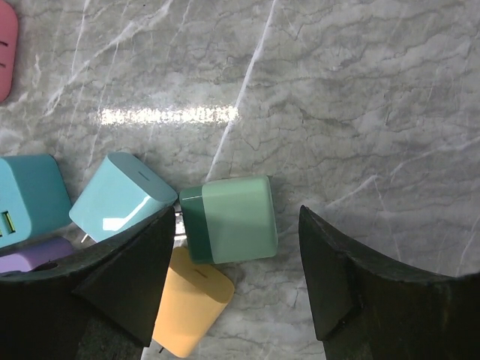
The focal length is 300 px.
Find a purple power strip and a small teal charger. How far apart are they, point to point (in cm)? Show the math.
Purple power strip: pixel (24, 260), depth ~ 16.4 cm
Small teal charger: pixel (124, 193), depth ~ 15.2 cm
Offset across the image ~ 7.3 cm
Depth offset = 16.4 - 15.2 = 1.2 cm
Total distance = sqrt(offset across the image**2 + depth offset**2) = sqrt(7.3**2 + 1.2**2) = 7.4 cm
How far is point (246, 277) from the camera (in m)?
0.175
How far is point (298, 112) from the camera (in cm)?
15.9
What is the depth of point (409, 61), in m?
0.147
